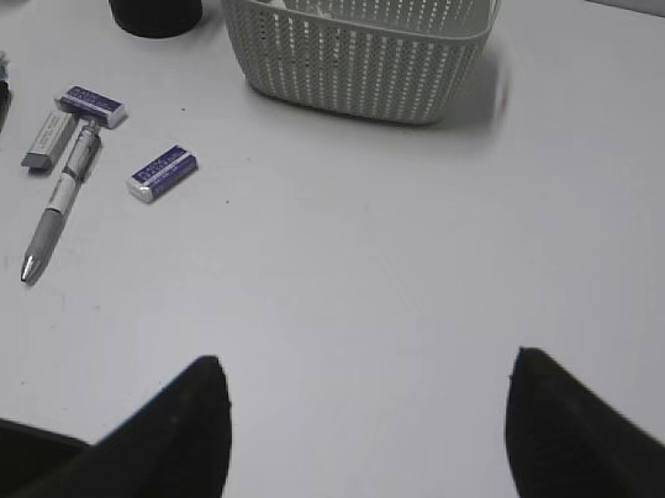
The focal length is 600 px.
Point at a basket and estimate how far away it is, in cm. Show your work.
Pixel: (365, 56)
Endpoints: (238, 62), (474, 62)
Apparent size = 474 - 238 = 236 px
True size ≈ 18.3 cm
Depth = focal length · true size / apparent size = 600 · 18.3 / 236 = 46.5 cm
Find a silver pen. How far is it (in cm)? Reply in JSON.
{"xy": [59, 213], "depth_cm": 40.7}
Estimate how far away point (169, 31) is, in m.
0.532
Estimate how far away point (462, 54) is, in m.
0.436
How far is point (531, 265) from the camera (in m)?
0.430
